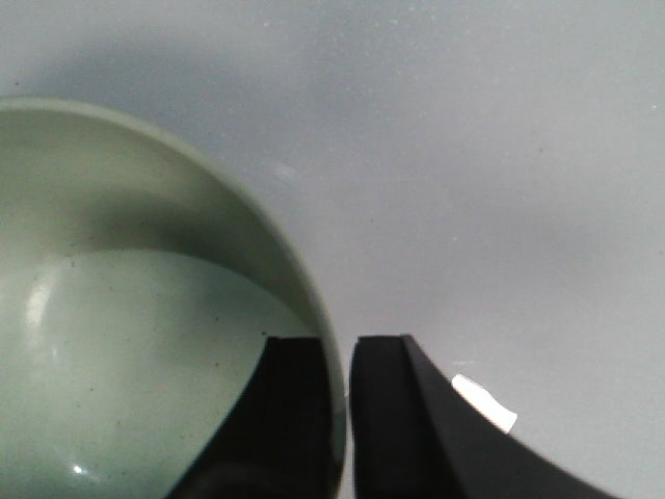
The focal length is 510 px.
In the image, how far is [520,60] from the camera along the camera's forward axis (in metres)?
0.15

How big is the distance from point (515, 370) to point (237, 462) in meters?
0.11

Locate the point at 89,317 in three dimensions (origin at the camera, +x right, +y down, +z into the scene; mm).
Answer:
(-74, 25, 159)

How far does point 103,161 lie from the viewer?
0.14 m

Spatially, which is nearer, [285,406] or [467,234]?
[285,406]

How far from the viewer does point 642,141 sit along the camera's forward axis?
148mm

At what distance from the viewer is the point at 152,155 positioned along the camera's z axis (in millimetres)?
138

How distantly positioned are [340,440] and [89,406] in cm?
10.6

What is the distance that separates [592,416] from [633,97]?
0.309 ft

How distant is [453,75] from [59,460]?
6.45 inches

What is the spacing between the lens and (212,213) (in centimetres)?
15.1

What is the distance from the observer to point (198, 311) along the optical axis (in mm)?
159

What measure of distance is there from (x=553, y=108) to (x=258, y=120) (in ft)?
0.29

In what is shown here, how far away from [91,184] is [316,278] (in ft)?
0.23

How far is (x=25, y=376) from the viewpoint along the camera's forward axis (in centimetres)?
15.4

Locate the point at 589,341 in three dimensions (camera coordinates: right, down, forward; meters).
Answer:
(0.077, 0.031, 0.153)

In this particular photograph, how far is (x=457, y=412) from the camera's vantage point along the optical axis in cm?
8.4

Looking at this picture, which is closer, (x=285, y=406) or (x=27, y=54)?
(x=285, y=406)

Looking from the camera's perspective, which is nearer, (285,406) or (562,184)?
(285,406)

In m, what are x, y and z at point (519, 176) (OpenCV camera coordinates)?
(0.056, -0.018, 0.152)

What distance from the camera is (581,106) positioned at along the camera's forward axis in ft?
0.49
